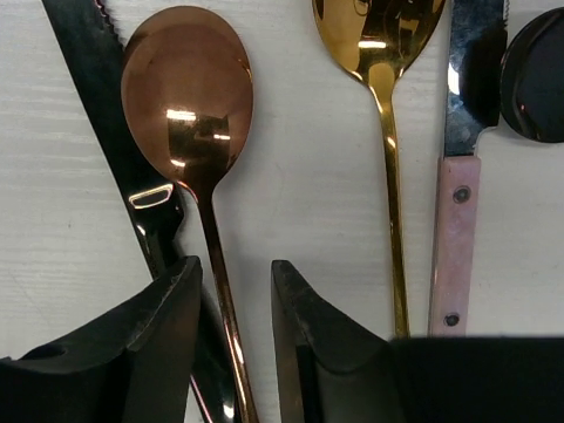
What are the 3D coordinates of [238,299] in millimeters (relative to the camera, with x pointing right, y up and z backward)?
(-16, -32, -166)

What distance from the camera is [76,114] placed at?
14.4 cm

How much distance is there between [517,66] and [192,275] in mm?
109

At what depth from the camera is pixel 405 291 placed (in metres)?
0.166

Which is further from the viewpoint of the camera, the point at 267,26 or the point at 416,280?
the point at 416,280

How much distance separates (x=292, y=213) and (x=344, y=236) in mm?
20

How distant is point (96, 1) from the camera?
13.3 centimetres

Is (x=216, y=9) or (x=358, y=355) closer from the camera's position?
(x=358, y=355)

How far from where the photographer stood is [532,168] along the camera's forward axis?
15.8cm

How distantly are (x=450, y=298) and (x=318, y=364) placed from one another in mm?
115

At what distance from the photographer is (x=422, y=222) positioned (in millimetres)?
162

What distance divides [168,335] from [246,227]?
0.066m

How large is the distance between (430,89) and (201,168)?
7.7 cm

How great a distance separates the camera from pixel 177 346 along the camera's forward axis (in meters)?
0.110

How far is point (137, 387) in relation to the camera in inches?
2.87

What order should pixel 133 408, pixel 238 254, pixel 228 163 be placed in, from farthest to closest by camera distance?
pixel 238 254 → pixel 228 163 → pixel 133 408

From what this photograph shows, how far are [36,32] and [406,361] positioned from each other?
14.8 cm

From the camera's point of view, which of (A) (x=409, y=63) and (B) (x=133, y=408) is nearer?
(B) (x=133, y=408)

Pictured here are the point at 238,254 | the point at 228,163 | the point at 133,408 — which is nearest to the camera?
the point at 133,408

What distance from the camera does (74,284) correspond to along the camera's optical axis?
0.528 feet

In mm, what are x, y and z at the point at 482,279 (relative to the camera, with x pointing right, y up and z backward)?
(72, -25, -169)

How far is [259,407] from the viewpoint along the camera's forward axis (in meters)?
0.180

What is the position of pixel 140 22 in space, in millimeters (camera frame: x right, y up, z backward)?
(-44, 58, -138)
